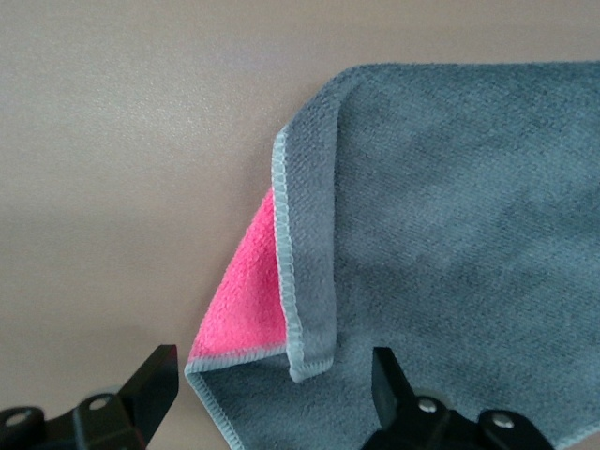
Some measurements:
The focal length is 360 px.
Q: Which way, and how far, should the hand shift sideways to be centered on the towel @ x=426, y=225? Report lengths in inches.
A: My estimate is 2.7 in to the right.
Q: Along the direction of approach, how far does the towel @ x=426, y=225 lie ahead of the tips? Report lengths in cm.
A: 0.9 cm in the pointing direction.
